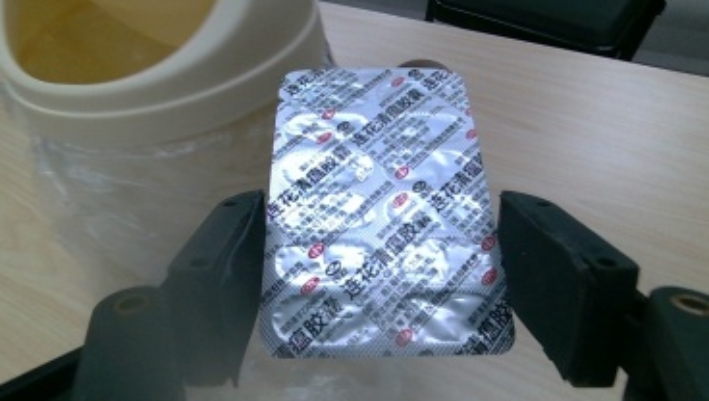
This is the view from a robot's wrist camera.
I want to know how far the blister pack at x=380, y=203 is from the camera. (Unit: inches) 3.6 in
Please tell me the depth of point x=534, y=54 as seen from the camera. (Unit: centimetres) 37.2 cm
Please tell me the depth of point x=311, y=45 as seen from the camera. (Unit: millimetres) 170 mm
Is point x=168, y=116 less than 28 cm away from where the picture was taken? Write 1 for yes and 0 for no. 1
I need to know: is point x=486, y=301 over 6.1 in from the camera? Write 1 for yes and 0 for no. 0
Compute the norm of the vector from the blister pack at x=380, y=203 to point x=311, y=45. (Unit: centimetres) 10.4 cm
